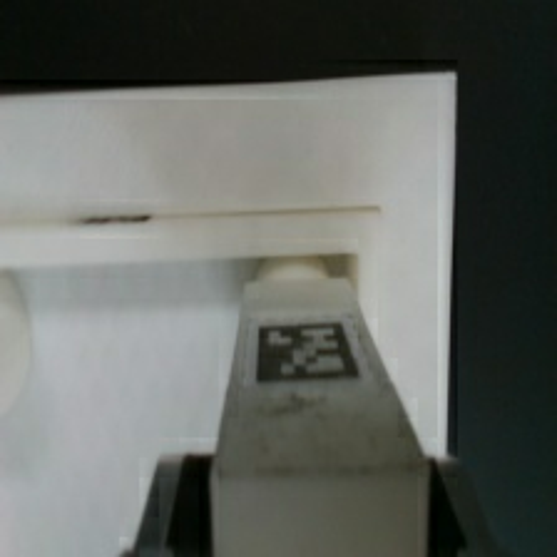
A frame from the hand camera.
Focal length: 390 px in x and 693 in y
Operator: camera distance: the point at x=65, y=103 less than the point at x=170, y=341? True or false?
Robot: True
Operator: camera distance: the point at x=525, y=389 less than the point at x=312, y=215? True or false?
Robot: False
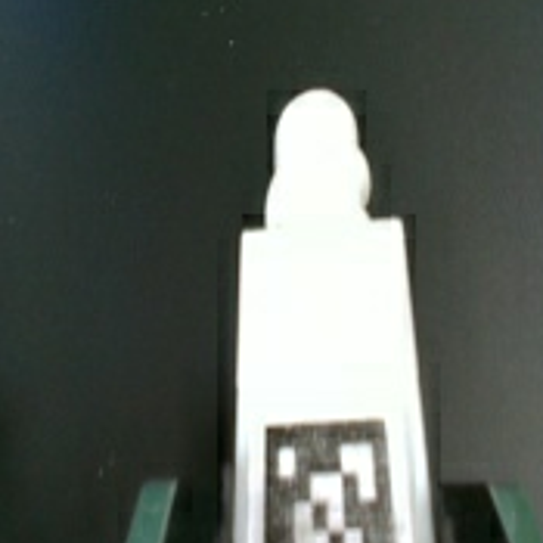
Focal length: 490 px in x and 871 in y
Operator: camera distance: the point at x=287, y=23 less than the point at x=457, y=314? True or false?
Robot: False
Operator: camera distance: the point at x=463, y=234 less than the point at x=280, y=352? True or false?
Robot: False
